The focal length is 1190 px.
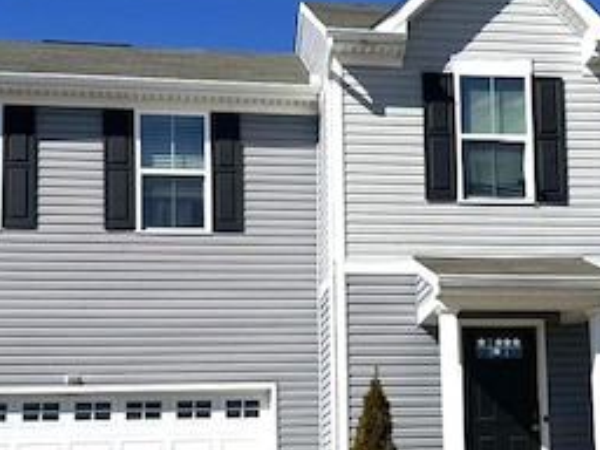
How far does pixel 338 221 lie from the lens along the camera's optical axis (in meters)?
13.1

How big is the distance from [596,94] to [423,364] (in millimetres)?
3837

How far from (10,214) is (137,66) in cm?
251

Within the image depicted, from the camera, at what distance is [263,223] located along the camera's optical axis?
14439 mm

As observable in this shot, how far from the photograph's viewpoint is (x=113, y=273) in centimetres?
1409

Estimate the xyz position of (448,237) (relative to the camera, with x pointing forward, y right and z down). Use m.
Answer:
(13.32, 1.67, 0.14)

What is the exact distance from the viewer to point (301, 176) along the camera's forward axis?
1465cm

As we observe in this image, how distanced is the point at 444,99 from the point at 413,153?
74cm

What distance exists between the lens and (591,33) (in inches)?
542

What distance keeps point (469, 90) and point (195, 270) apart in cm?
385

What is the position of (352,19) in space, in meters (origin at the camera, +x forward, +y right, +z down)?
(14.05, 0.62, -2.41)

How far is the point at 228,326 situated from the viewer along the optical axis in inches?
558

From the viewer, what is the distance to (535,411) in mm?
12849

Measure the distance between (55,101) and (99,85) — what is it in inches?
22.9

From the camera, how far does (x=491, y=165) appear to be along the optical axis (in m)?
13.6

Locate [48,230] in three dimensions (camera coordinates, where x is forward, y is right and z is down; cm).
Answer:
(1403, -294, 7)

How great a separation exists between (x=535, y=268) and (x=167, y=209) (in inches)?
178

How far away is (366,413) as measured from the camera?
11.6 m
